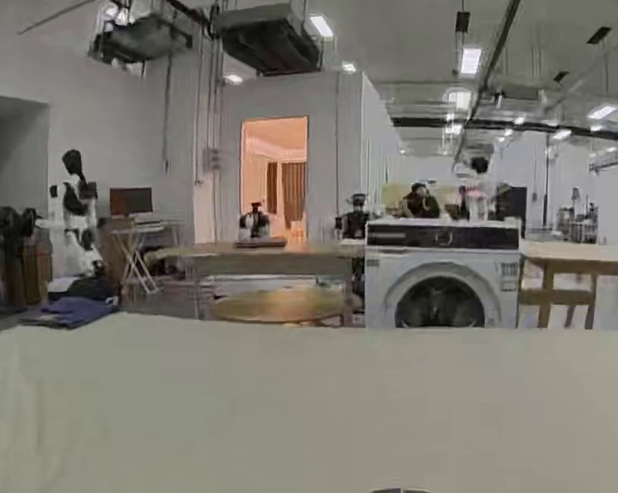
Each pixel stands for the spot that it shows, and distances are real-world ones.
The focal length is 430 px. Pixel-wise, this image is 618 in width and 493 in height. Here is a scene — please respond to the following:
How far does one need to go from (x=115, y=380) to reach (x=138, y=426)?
23.5 cm

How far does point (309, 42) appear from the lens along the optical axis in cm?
608.3

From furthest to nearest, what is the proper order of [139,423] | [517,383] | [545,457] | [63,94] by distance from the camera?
[63,94] > [517,383] > [139,423] > [545,457]

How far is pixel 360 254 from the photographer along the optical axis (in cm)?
168.8

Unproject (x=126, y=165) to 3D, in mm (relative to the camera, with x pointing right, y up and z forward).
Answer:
(-2665, 1203, 5965)

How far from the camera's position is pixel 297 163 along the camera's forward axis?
6.99 metres

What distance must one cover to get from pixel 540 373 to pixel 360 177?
5.93 meters

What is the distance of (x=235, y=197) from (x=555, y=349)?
6.48 m

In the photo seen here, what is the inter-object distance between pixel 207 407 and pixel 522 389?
22.26 inches

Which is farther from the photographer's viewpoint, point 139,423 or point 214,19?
point 214,19

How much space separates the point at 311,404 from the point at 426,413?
19.2 centimetres

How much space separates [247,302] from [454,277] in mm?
1109

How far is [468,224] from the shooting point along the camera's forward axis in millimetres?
1505

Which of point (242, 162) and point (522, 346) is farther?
point (242, 162)

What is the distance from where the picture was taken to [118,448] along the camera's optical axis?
54.6cm

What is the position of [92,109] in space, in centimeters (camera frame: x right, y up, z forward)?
(-298.8, 189.6, 533.1)

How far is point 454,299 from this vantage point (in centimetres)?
156.4

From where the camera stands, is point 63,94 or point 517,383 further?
point 63,94

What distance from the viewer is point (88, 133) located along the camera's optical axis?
5.29m

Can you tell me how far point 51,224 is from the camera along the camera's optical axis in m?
3.67

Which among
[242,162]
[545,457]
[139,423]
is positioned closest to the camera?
[545,457]

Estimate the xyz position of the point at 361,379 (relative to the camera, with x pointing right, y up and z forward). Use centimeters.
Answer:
(9.7, -25.5, 79.6)

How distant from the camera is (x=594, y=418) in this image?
1.763 ft
